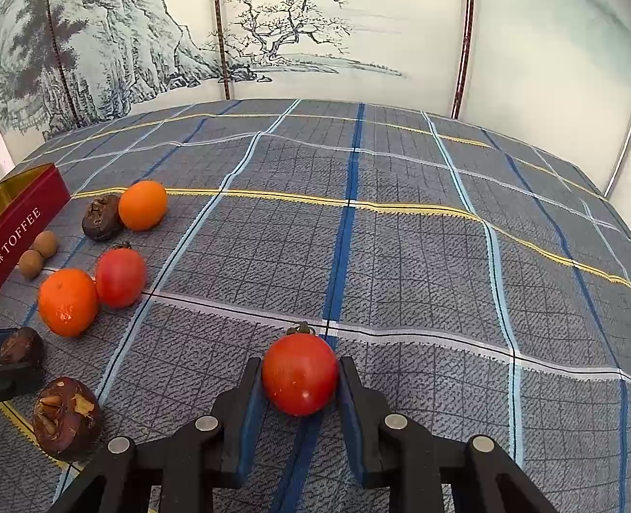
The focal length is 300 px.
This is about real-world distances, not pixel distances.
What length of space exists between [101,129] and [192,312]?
0.589m

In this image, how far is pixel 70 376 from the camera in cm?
11.0

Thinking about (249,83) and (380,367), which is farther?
(249,83)

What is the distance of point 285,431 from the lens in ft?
0.339

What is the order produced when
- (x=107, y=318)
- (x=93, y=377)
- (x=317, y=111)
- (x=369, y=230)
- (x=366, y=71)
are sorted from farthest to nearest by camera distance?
(x=366, y=71), (x=317, y=111), (x=369, y=230), (x=107, y=318), (x=93, y=377)

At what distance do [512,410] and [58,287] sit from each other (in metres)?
0.245

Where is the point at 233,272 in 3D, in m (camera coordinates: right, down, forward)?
(-0.047, 0.009, 0.166)

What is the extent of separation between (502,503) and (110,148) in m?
0.528

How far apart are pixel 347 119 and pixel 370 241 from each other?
0.843ft

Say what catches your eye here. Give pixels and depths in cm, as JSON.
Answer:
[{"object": "grey plaid cloth", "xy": [446, 263], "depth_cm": 17.4}, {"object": "small red tomato", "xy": [300, 374], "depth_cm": 9.6}]

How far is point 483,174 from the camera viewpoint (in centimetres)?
27.8

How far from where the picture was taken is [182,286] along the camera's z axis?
15.8 cm

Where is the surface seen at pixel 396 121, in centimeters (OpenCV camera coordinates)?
(11.5, -19.5, 38.1)

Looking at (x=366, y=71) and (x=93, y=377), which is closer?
(x=93, y=377)

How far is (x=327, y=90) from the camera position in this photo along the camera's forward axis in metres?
0.544

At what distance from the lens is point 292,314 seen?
14.6cm

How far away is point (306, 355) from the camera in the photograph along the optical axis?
100mm

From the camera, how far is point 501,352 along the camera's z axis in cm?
12.9
